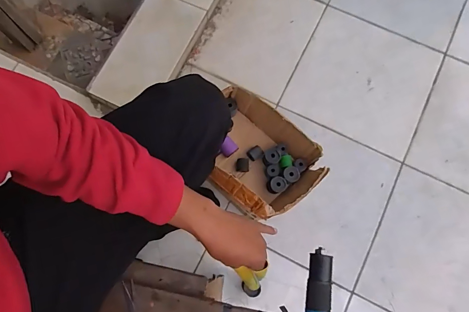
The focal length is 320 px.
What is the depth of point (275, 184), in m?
0.876
